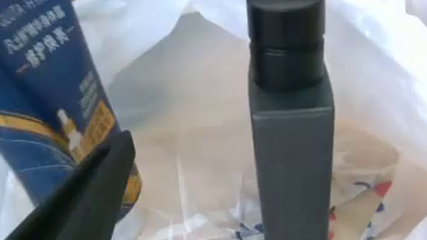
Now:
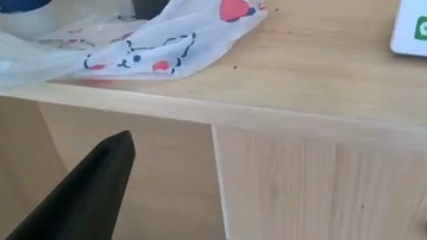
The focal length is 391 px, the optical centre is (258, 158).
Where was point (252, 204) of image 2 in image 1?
out of view
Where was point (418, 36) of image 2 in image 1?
out of view
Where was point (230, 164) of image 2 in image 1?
out of view
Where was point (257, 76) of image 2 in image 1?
out of view
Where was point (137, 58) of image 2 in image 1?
out of view
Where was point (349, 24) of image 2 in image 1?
out of view
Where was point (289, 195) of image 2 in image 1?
out of view
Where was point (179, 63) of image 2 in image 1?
out of view
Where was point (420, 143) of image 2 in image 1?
out of view
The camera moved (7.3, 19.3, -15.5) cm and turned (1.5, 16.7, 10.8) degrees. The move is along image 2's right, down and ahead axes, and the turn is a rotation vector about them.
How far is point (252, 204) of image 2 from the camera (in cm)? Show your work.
Same point in image 1: out of view, so can't triangulate
Depth ~ 29.6 cm
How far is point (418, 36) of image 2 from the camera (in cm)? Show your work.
Same point in image 1: out of view, so can't triangulate
Depth ~ 27.5 cm
